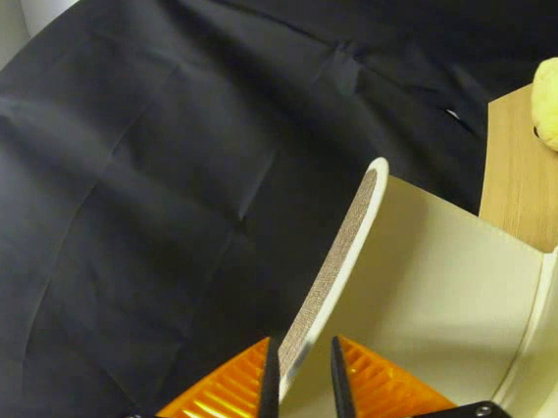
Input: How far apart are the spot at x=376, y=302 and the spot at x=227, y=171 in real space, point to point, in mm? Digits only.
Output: 629
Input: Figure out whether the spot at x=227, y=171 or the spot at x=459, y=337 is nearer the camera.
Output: spot at x=459, y=337
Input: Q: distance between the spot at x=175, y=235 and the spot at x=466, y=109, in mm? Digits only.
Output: 872
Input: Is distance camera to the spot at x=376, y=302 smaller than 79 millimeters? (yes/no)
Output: No.
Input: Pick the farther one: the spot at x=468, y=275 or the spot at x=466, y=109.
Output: spot at x=466, y=109
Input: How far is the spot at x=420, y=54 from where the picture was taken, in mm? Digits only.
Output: 711
